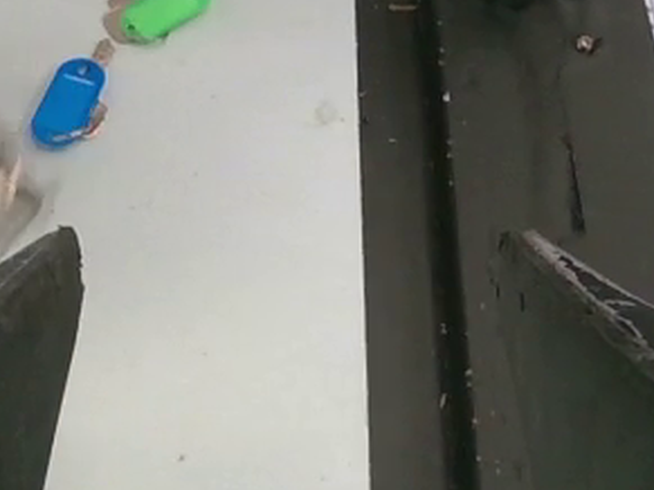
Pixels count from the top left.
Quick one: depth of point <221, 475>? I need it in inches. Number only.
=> 13.4
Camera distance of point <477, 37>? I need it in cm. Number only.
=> 43.9
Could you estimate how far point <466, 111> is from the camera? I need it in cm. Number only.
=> 42.2
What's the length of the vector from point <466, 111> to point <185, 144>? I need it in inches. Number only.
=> 5.3
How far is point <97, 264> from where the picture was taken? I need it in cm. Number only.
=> 36.3
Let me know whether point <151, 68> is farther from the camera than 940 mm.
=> no
